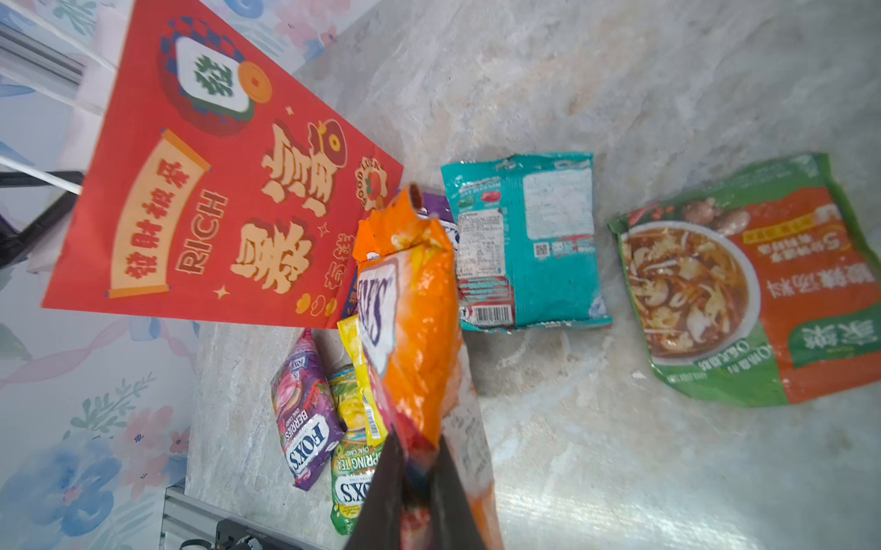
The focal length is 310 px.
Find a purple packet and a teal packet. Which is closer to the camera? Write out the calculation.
Purple packet: pixel (310, 434), depth ≈ 36.7 cm
Teal packet: pixel (521, 199), depth ≈ 27.6 cm
Depths: 27.6 < 36.7
Closer: teal packet
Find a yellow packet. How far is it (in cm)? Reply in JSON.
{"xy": [347, 325], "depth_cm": 34.0}
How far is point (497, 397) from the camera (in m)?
0.293
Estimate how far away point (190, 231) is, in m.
0.217
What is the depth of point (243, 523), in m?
0.464
